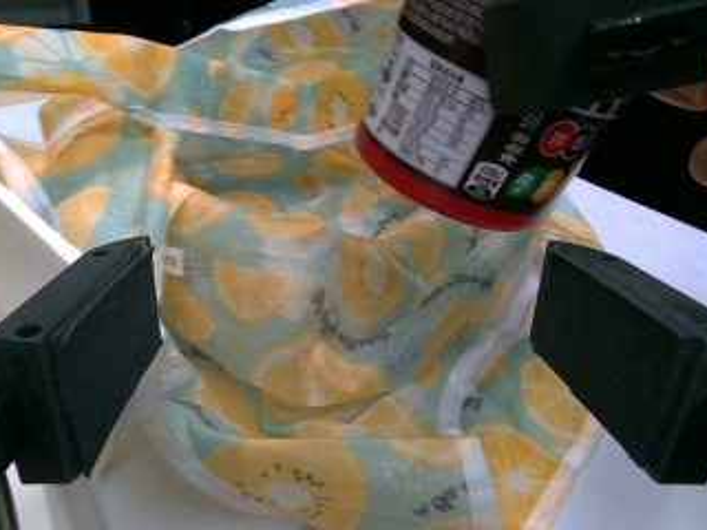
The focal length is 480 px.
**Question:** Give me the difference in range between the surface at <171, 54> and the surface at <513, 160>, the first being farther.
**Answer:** About 9.6 cm further away.

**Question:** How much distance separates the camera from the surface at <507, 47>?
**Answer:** It's about 10.2 cm away.

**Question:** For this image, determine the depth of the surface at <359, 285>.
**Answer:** Somewhere near 18.6 cm.

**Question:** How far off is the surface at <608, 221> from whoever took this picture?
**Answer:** Maybe 37.2 cm.

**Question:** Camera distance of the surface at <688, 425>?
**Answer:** The camera is 7.2 cm from the surface at <688, 425>.

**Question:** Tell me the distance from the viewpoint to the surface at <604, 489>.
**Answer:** 20.4 cm from the camera.

